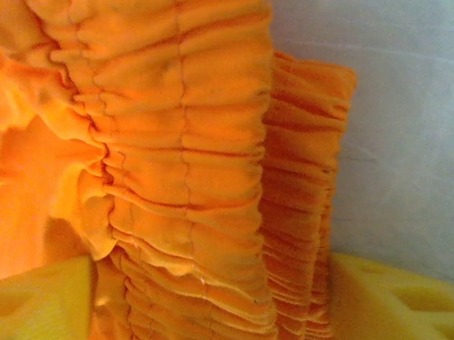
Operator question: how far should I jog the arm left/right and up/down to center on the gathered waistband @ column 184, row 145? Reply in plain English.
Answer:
Lining up the fingers on the gathered waistband @ column 184, row 145 means moving them 6 mm to the left and 44 mm up.
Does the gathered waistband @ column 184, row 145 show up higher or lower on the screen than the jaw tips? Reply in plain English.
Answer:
The gathered waistband @ column 184, row 145 is higher in the photo.
